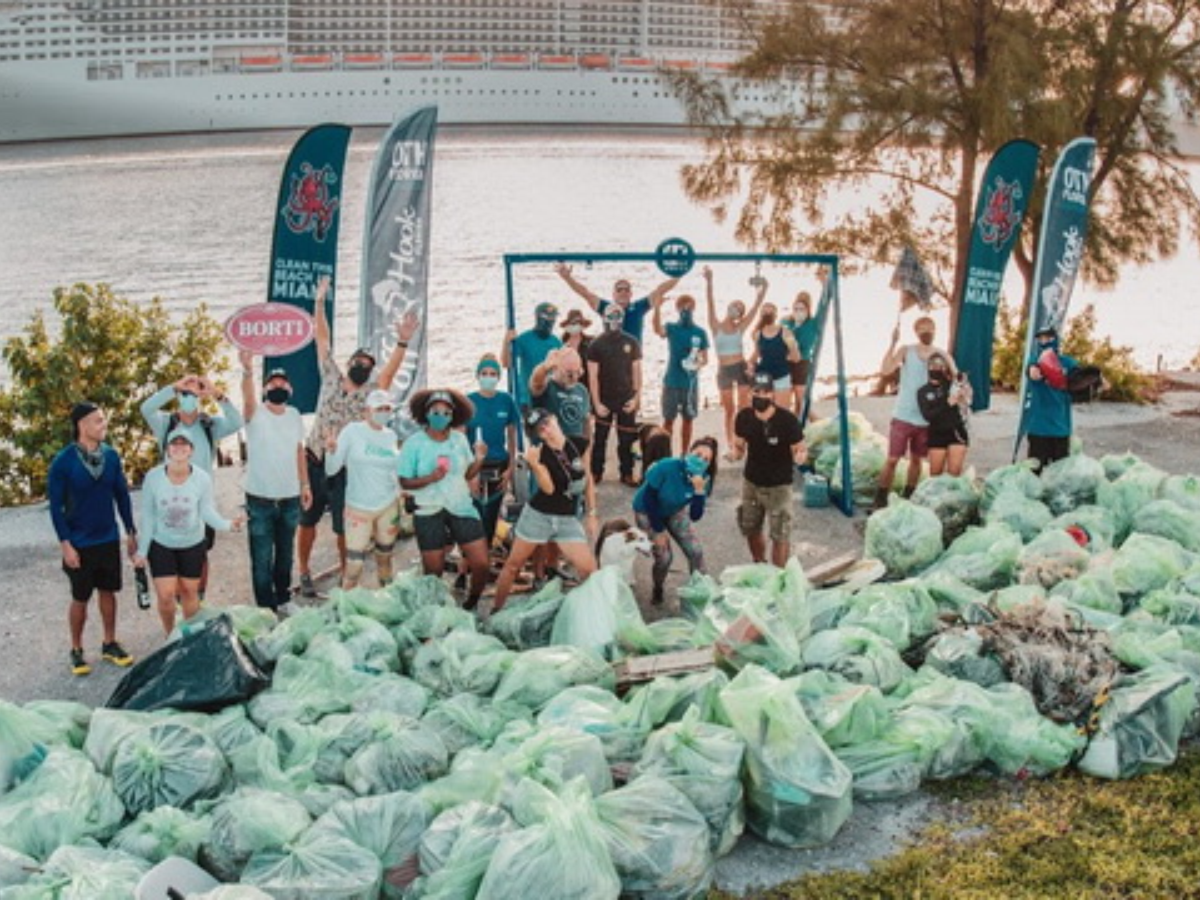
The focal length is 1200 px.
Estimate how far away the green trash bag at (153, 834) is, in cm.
447.3
